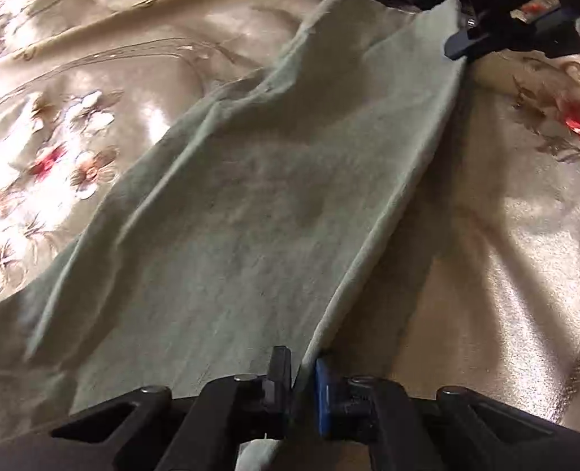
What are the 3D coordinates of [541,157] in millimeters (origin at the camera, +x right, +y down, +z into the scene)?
(148, -48, 215)

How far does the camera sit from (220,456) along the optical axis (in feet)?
0.22

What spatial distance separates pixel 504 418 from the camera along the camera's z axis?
0.246ft

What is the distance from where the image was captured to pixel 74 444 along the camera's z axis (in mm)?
63

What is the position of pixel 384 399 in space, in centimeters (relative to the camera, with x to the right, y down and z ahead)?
(2.1, 3.7, 8.8)

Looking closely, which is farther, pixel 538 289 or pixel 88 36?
pixel 88 36

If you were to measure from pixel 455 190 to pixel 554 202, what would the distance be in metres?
0.06

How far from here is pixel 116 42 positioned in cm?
34.2

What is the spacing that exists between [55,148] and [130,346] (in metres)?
0.17

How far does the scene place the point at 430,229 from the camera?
0.20 meters

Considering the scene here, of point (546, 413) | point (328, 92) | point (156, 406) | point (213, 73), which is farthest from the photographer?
point (213, 73)

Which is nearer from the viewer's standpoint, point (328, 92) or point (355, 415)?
point (355, 415)

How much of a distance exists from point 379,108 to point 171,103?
13.5cm

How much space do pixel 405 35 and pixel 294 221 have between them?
17.6 cm

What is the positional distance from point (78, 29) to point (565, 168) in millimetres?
441

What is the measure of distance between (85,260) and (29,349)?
0.05 meters

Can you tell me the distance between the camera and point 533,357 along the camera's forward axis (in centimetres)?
15.5

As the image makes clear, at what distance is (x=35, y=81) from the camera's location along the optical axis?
319mm

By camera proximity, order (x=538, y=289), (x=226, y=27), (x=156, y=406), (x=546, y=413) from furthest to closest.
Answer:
(x=226, y=27) > (x=538, y=289) > (x=546, y=413) > (x=156, y=406)

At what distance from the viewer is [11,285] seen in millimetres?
198

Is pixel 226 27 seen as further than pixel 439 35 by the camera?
Yes

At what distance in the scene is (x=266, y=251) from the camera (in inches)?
7.21

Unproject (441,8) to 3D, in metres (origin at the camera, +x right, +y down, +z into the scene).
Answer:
(0.115, -0.176, 0.275)
